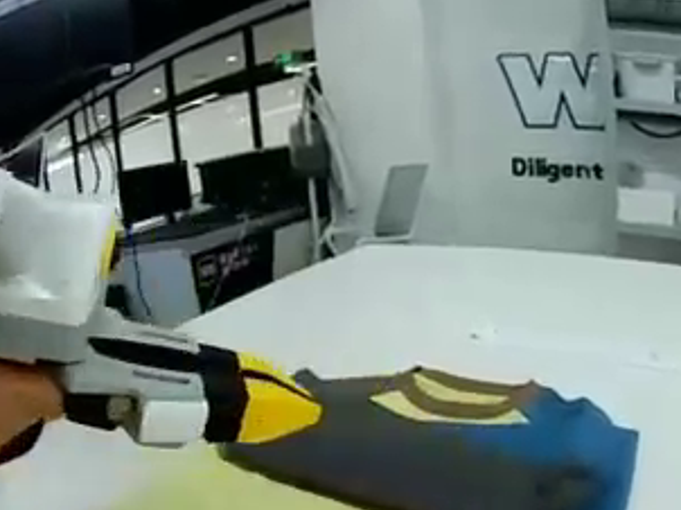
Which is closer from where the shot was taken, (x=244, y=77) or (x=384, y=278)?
(x=384, y=278)

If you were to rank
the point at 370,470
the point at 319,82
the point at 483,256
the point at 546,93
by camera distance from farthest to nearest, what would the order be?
1. the point at 319,82
2. the point at 546,93
3. the point at 483,256
4. the point at 370,470

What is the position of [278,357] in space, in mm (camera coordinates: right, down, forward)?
(-77, 125, 576)

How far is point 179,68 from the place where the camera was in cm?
429.8

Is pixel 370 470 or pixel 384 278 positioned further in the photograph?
pixel 384 278

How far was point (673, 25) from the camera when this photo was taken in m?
1.867

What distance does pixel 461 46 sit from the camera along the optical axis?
8.502 ft

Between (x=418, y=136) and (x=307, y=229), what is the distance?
2.776 feet

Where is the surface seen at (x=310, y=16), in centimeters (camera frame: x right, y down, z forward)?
(-25.4, -196.9, 354.8)

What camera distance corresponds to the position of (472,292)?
77.7 cm

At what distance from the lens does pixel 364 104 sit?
106.68 inches

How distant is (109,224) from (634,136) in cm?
270.1

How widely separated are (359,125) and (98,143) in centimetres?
384.4

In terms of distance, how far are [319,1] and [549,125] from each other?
1562 millimetres

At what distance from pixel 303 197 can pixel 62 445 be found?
2582 millimetres

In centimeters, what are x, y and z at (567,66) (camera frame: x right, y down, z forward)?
(121.4, -113.1, 232.7)

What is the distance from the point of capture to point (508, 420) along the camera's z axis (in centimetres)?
36.4

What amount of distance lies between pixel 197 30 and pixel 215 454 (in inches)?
171.91

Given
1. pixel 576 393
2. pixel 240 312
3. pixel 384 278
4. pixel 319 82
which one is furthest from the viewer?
pixel 319 82

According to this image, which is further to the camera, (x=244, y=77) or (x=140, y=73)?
(x=140, y=73)

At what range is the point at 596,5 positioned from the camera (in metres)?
1.668

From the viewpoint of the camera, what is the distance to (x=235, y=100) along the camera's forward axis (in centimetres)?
405.6

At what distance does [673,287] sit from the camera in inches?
28.99
